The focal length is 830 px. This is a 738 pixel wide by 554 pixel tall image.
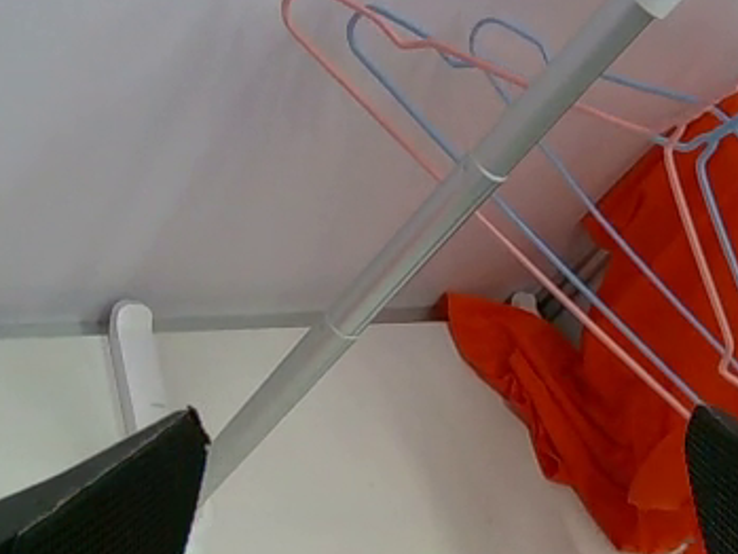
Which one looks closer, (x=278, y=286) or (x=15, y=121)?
(x=15, y=121)

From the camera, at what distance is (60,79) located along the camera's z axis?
1.667 ft

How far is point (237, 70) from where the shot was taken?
0.55 metres

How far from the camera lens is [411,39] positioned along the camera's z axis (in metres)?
0.59

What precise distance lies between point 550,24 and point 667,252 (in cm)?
29.1

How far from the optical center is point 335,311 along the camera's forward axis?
451mm

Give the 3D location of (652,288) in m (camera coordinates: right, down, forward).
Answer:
(0.288, 0.011, 0.819)

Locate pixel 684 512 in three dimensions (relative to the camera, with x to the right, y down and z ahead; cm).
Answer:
(28.6, 21.4, 71.8)

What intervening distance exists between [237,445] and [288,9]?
0.27 m

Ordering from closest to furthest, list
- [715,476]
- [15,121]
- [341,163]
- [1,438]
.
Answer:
1. [715,476]
2. [15,121]
3. [1,438]
4. [341,163]

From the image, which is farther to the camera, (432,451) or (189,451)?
(432,451)

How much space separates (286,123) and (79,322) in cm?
24.3

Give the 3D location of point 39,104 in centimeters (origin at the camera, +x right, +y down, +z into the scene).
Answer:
(-19.5, -10.2, 51.6)

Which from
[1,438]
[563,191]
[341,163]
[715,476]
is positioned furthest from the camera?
[563,191]

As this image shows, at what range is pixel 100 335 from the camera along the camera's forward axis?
691 millimetres

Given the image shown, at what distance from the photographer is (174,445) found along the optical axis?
140mm

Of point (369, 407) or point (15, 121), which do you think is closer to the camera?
point (15, 121)

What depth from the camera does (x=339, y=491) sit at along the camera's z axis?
0.70 meters

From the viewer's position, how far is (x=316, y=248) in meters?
0.75

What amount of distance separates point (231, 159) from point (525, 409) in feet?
1.41

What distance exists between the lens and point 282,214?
2.274 ft

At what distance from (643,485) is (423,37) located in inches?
18.22

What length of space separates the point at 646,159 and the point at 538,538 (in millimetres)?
411
